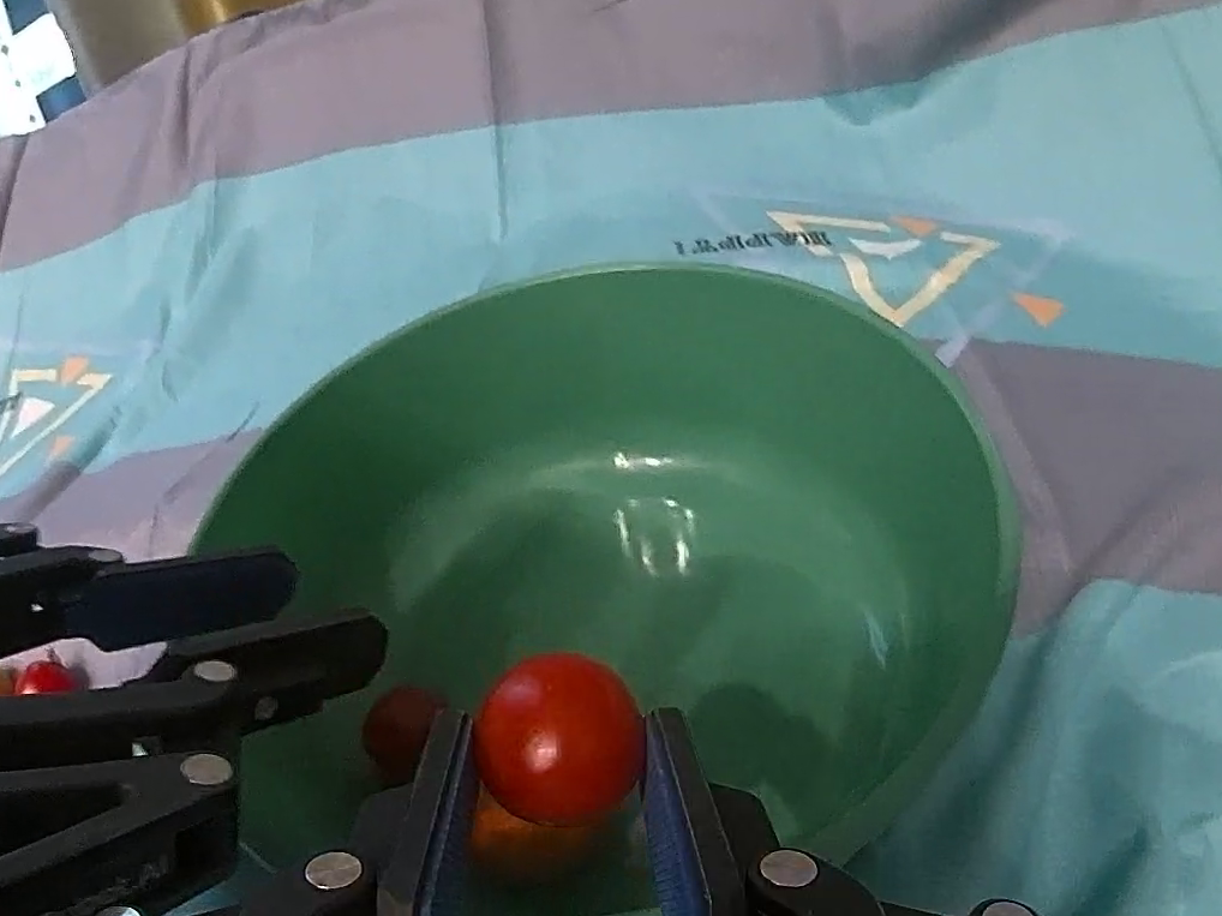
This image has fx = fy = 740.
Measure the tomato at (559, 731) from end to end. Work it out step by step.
Actual size ≈ 2.8 cm
Edge pixels: (559, 653), (559, 825)
Size in pixels = 825 − 653 = 172 px
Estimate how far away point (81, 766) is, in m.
0.080
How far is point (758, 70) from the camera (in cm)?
40.4
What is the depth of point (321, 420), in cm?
22.4
